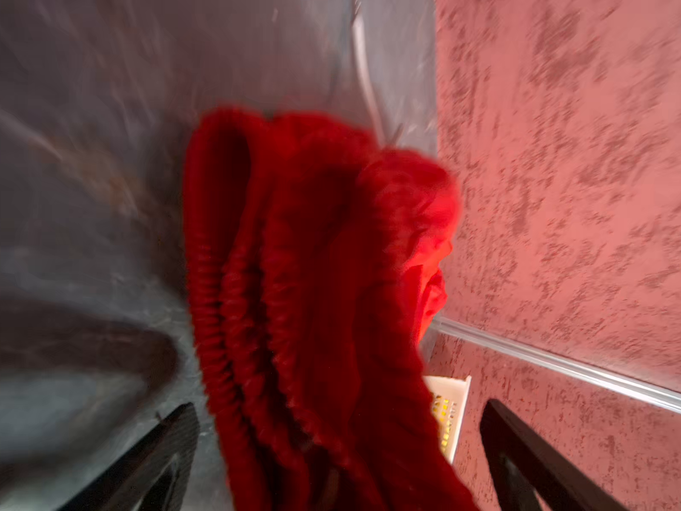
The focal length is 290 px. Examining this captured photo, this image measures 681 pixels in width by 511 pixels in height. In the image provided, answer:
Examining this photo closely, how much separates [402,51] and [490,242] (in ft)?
1.355

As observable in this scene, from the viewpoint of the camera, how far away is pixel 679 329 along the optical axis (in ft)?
1.671

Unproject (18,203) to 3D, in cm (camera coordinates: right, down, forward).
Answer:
(-7.0, -1.1, 6.2)

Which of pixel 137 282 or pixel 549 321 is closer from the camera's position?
pixel 137 282

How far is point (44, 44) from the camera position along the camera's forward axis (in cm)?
6.1

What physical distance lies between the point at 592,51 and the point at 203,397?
407mm

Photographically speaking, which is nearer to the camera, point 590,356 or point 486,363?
point 590,356

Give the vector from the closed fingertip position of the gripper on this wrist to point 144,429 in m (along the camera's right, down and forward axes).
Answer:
(-0.067, 0.006, 0.005)

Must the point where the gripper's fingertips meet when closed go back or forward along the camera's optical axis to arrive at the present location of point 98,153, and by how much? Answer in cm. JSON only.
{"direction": "back", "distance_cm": 2.2}

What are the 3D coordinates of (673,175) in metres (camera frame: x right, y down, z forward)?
(0.371, -0.083, 0.322)

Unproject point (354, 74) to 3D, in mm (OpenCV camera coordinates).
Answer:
(8, -101, 172)

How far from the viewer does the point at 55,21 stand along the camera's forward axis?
6.1 centimetres

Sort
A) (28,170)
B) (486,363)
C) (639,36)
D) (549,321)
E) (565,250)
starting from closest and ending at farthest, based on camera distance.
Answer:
(28,170) → (639,36) → (565,250) → (549,321) → (486,363)

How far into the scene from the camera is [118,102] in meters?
0.074

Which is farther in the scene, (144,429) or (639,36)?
(639,36)

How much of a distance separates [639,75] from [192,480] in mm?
449

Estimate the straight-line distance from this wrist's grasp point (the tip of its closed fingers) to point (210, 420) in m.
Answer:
0.066

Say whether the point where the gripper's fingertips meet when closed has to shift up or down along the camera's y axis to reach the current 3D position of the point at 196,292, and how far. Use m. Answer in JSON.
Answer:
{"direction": "up", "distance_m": 0.040}

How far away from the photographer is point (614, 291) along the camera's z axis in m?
0.503

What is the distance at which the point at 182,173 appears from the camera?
93 mm

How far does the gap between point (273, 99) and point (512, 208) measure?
1.478 ft

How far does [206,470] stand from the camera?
13.0cm

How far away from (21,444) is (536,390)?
1.003 meters

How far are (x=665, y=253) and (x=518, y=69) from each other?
0.329 m

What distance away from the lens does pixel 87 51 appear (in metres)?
0.067

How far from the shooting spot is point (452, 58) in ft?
1.085

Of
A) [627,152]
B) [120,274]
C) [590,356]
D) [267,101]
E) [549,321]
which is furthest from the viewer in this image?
[590,356]
